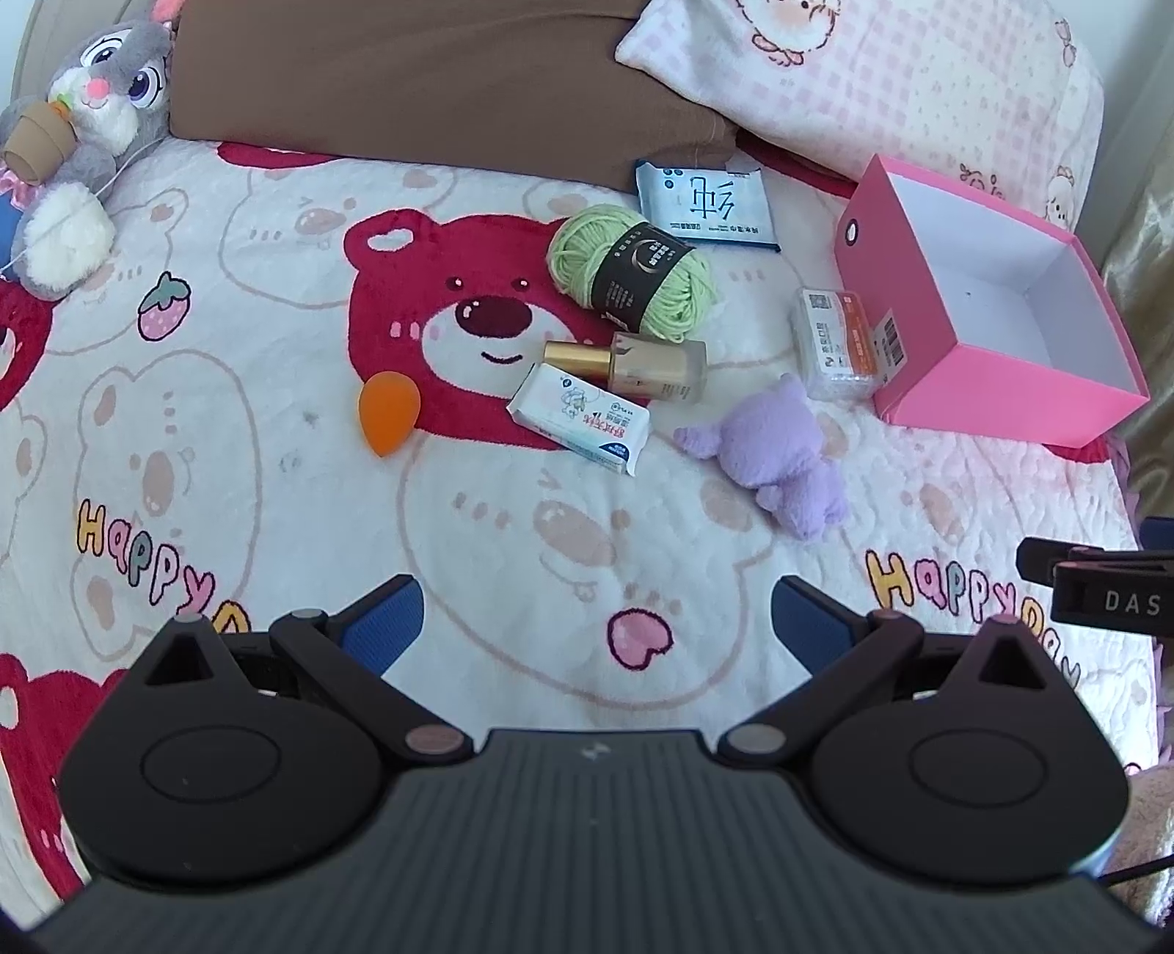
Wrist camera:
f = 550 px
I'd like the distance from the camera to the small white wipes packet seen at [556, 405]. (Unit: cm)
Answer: Around 34.7 centimeters.
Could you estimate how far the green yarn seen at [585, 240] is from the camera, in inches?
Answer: I'd say 14.0 inches.
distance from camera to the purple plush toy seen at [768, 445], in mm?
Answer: The camera is 328 millimeters from the purple plush toy seen at [768, 445].
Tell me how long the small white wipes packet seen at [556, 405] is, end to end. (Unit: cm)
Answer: That's around 8.7 centimeters.
